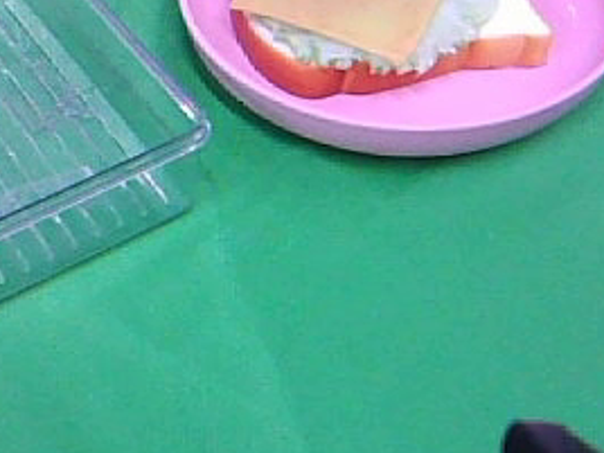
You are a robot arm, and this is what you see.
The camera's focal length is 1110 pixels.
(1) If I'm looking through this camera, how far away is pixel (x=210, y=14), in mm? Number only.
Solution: 530
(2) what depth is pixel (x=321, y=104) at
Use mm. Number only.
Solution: 508
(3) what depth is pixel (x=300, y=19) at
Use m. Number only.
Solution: 0.503
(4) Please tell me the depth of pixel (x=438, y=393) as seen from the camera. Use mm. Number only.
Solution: 420
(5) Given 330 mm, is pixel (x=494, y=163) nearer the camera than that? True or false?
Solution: false
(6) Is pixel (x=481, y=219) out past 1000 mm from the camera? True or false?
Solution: false
